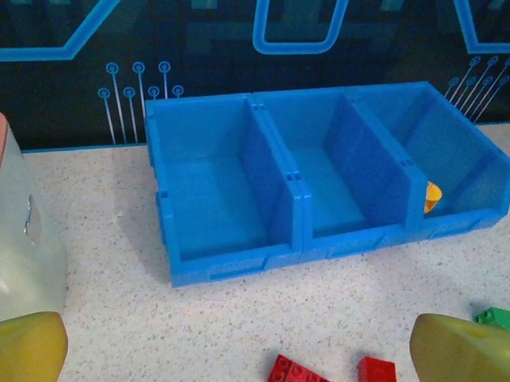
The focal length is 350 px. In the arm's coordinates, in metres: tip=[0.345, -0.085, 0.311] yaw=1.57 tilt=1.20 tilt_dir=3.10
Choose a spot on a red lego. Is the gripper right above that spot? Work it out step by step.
Red lego: at (290, 379)
Going straight down, the gripper lands: below the picture
Offset right in the picture ≈ 0.085 m
Offset up in the picture ≈ 0.064 m
Picture right, in the arm's axes = (cos(yaw), sin(yaw)) = (cos(1.57), sin(1.57)) = (0.001, 1.000)
Picture up, in the arm's axes = (-sin(yaw), cos(yaw)) = (-1.000, 0.001)
Move = offset right * picture right + offset up * picture up = 0.085 * (0.001, 1.000) + 0.064 * (-1.000, 0.001) = (-0.064, 0.085) m
New position = tip + move = (0.345, -0.085) + (-0.064, 0.085) = (0.281, 0.000) m
Distance to move = sqrt((-0.064)^2 + 0.085^2) = 0.106 m
Lined up (within 0.02 m)? 0.106 >= 0.02, so no
